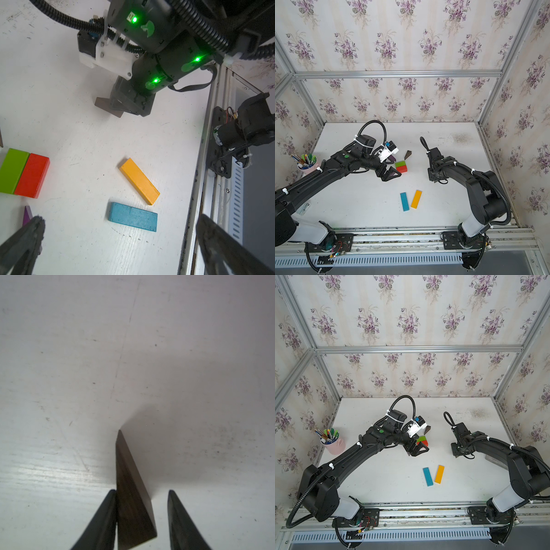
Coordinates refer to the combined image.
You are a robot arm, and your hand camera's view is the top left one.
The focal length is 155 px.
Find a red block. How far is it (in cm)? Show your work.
Position in the image: (33, 176)
Edges: (22, 172), (43, 180)
Size in pixels = √((43 - 22)² + (180 - 172)²) = 22 px
Actual size ≈ 3.3 cm
Distance = focal length × actual size / size in pixels = 155 × 3.3 / 22 = 23.2 cm
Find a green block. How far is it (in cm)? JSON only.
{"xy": [10, 170], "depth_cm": 22.9}
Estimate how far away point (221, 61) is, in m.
0.16
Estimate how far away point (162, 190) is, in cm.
32.7
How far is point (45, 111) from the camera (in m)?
0.31
